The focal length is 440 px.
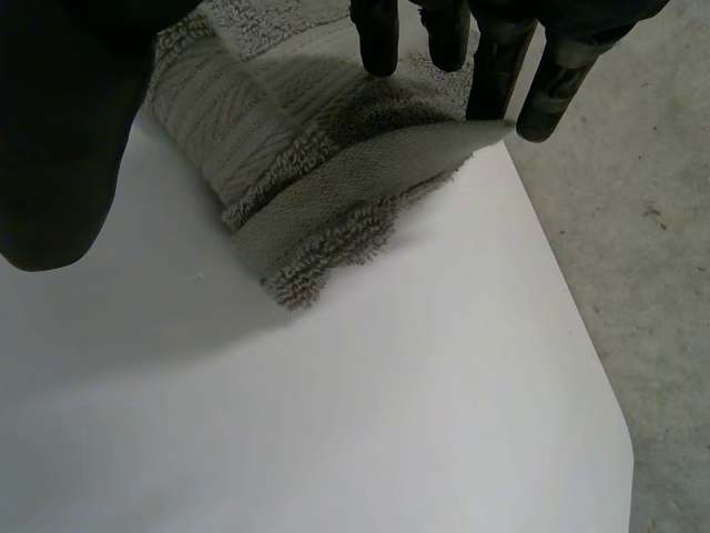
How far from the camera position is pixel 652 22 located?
0.42 meters

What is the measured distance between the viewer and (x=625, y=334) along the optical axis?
0.49 meters

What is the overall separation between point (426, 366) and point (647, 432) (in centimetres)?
42.1

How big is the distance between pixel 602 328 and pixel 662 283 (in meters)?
0.08

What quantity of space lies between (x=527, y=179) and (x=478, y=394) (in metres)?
0.34

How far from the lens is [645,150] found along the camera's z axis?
0.45 metres

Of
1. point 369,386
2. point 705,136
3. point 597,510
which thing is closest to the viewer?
point 369,386

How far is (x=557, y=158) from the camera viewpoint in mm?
495

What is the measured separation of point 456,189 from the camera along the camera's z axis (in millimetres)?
357

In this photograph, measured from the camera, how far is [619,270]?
47.9 centimetres

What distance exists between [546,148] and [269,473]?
0.48 m

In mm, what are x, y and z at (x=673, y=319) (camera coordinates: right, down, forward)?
(342, 59, 458)

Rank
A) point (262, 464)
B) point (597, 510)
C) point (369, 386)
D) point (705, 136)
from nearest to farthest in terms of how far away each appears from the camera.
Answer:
point (262, 464) < point (369, 386) < point (597, 510) < point (705, 136)

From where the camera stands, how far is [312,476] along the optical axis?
150 millimetres

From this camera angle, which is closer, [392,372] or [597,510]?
[392,372]

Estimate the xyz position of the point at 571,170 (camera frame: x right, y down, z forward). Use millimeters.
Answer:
(248, -104, 489)

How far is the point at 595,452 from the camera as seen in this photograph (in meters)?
0.38

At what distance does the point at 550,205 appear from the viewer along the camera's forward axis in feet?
1.67

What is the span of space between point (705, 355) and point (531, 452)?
0.30m

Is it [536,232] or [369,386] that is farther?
[536,232]

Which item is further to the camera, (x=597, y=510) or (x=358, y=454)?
(x=597, y=510)

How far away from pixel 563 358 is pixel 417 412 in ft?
0.85

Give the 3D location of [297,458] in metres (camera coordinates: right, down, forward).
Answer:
(-0.018, 0.067, 0.149)
